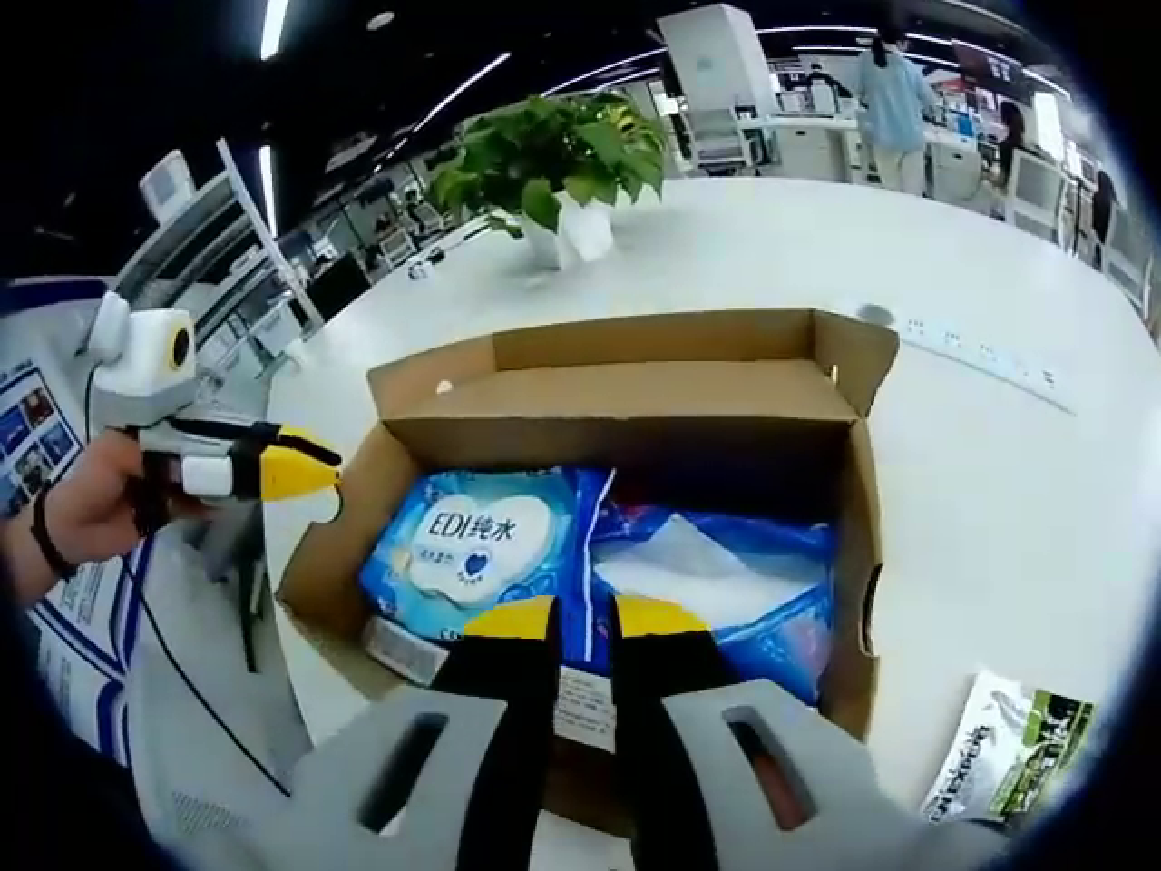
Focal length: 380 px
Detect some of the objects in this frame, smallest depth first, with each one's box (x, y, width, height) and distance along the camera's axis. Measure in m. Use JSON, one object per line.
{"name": "blue wet wipes pack", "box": [590, 501, 246, 203], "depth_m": 0.124}
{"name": "brown cardboard box", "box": [279, 310, 619, 427], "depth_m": 0.142}
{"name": "blue wet wipes pack", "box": [359, 468, 252, 194], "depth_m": 0.209}
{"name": "green potted plant", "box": [430, 94, 234, 175], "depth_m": 0.428}
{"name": "white office chair", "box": [686, 109, 69, 63], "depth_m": 2.207}
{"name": "white office chair", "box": [379, 227, 38, 43], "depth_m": 4.391}

